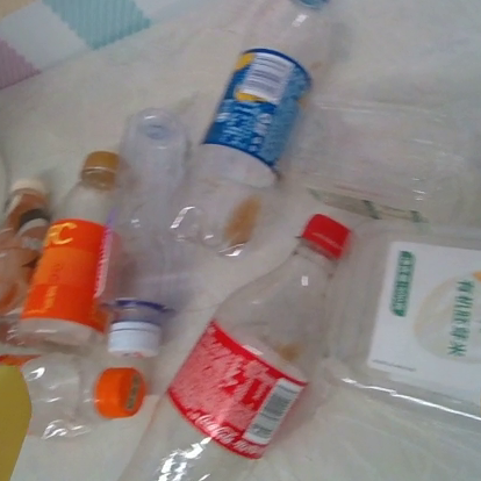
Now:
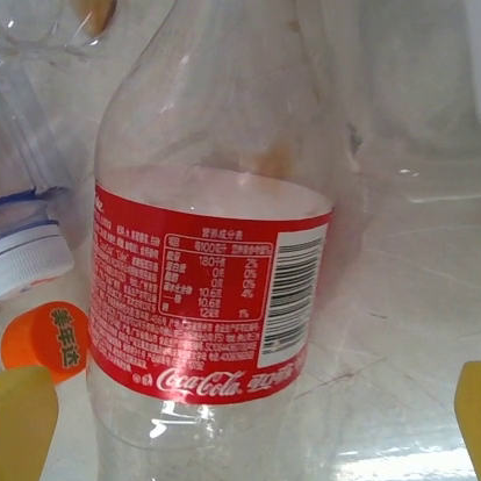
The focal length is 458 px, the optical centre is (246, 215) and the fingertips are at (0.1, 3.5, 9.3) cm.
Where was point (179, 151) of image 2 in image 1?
[254, 325]
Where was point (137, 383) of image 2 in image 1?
[188, 416]
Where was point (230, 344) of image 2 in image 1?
[238, 417]
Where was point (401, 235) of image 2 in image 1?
[336, 417]
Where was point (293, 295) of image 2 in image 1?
[273, 411]
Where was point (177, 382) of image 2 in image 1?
[208, 422]
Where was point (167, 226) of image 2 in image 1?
[239, 352]
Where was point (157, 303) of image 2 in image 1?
[217, 383]
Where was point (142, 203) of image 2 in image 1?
[232, 339]
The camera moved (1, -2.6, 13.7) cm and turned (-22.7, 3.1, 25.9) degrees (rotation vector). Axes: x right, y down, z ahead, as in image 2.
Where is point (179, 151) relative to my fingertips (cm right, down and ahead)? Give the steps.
Match in image 1: (254, 325)
Lens distortion: small
With the camera's turn undone = (254, 325) rotated by (22.7, -3.1, -25.9) degrees = (236, 138)
Shift in x = 236 - 179 = 57 px
Pixels from centre = 236 - 246 = -10 px
Depth = (focal length · move right - pixels from centre · move ahead) / shift = (458 · 1 - (-10) · 13.7) / 57 = (458 - (-137)) / 57 = 595 / 57 = 10.4 cm
Right of the camera = (x - centre x) · depth / focal length = (179 - 246) · 10.4 / 458 = -1.5 cm
Down from the camera = (y - centre y) · depth / focal length = (151 - 215) · 10.4 / 458 = -1.5 cm
Offset = (right, down, depth) - fingertips = (-1.5, -1.5, 10.4) - (0.1, 3.5, 9.3) = (-1.6, -5.0, 1.1) cm
Between the fingers? no
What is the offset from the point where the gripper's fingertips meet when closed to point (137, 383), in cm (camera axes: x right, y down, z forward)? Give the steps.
Match in image 1: (188, 416)
Lens distortion: small
With the camera's turn undone = (188, 416) rotated by (22.7, -3.1, -25.9) degrees = (217, 239)
Shift in y = 239 - 383 = -144 px
Pixels from centre = 239 - 215 = 24 px
Depth = (focal length · move down - pixels from centre · move ahead) / shift = (458 · (-2.6) - 24 · 13.7) / (-144) = (-1190.8 - 328.8) / (-144) = -1519.6 / (-144) = 10.6 cm
Right of the camera = (x - centre x) · depth / focal length = (137 - 246) · 10.6 / 458 = -2.5 cm
Down from the camera = (y - centre y) · depth / focal length = (383 - 215) · 10.6 / 458 = 3.9 cm
Offset = (right, down, depth) - fingertips = (-2.5, 3.9, 10.6) - (0.1, 3.5, 9.3) = (-2.6, 0.4, 1.3) cm
Between the fingers? maybe
